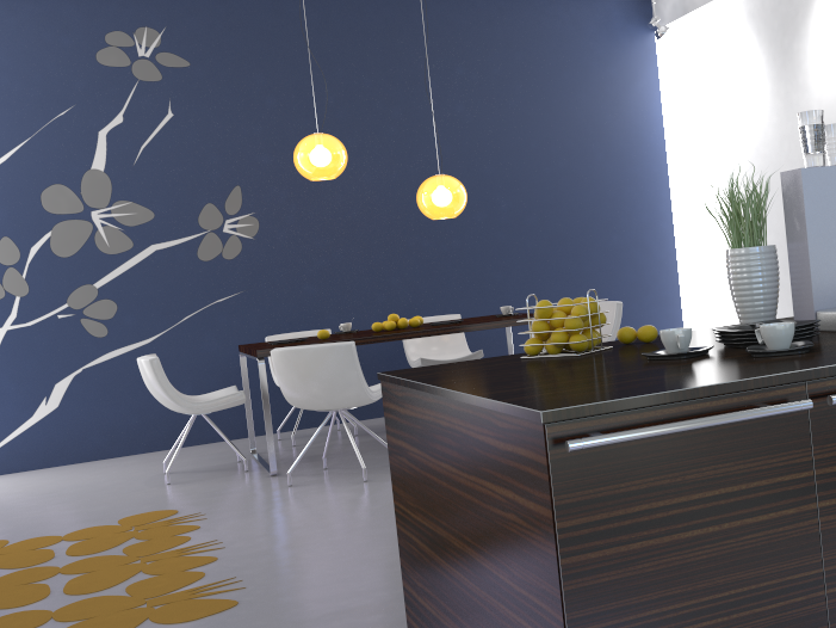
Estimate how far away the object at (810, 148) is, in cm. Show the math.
Opposite edges: (811, 124), (815, 166)
True size ≈ 11.8 cm
Apparent size = √((815 − 811)² + (166 − 124)²) = 42 px
Focal length ≈ 1060 px
Depth = focal length × true size / apparent size = 1060 × 11.8 / 42 = 297.8 cm
